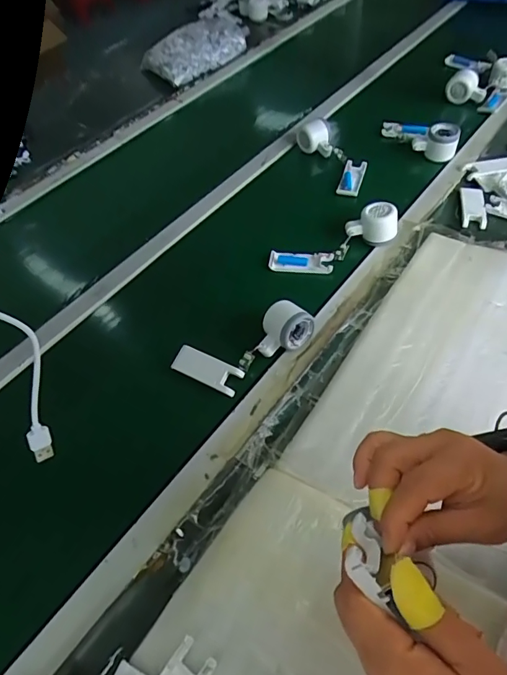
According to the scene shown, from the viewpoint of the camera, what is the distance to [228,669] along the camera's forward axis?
17.11 inches

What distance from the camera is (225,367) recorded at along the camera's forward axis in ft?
2.091

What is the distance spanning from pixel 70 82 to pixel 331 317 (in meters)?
1.067

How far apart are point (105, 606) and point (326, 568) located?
0.235m

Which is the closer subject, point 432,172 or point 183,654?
point 183,654

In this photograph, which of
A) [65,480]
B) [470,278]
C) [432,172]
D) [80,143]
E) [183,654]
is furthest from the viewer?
[80,143]

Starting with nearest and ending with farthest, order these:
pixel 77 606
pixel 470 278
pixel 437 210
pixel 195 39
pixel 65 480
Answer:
pixel 77 606, pixel 65 480, pixel 470 278, pixel 437 210, pixel 195 39

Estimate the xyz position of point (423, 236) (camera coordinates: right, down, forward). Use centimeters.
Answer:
(29.2, -17.3, 78.6)

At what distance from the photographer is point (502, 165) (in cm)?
87.8

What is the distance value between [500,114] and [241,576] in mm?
1071

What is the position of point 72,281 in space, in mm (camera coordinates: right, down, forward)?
(-380, -118, 959)

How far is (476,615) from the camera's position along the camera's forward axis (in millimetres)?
441

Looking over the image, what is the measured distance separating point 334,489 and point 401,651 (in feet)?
1.001

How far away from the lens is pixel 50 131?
109.7 cm

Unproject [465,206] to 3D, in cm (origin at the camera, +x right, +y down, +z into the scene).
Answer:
(37.9, -23.4, 81.8)

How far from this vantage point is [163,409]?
634mm

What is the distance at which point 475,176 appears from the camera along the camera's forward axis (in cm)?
87.4

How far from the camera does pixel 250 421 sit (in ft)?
1.968

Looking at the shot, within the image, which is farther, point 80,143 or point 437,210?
point 80,143

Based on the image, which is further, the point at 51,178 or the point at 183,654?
the point at 51,178

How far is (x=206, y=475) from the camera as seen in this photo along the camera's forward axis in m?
0.564

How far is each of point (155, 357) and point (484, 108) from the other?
96.2 centimetres

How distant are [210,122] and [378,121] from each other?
0.461 meters
